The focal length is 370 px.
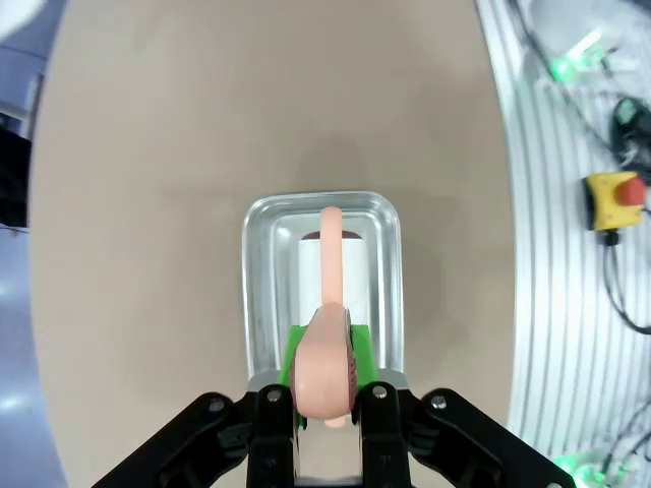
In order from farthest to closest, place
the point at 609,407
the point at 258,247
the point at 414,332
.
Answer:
the point at 609,407 > the point at 414,332 > the point at 258,247

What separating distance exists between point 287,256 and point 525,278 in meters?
0.351

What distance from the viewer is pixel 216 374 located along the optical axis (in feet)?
1.171

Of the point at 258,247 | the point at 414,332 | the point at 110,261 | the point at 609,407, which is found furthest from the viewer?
the point at 609,407

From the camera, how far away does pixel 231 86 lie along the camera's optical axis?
1.187 feet

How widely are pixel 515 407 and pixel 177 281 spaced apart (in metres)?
0.487

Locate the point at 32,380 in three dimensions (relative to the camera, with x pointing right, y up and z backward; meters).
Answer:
(-1.443, -0.646, -1.331)

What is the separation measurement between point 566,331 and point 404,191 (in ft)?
1.145

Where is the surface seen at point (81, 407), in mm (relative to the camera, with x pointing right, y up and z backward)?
(-315, -205, -377)

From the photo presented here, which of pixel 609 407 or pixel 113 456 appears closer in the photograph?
pixel 113 456

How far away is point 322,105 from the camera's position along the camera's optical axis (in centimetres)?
35.0

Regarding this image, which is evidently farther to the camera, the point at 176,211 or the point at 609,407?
the point at 609,407

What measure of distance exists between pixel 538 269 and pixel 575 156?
0.614ft

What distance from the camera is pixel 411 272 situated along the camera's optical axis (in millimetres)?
339

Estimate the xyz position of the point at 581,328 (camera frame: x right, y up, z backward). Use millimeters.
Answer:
(384, -118, -450)

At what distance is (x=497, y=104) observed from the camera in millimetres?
330

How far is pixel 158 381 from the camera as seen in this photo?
0.364 metres

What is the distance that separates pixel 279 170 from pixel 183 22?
240 millimetres

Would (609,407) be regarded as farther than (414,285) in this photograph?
Yes

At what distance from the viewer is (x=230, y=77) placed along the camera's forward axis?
36.2 cm

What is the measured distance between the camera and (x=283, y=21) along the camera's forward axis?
35.7 cm

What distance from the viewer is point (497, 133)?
0.330m

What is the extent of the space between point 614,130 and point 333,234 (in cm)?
56.3
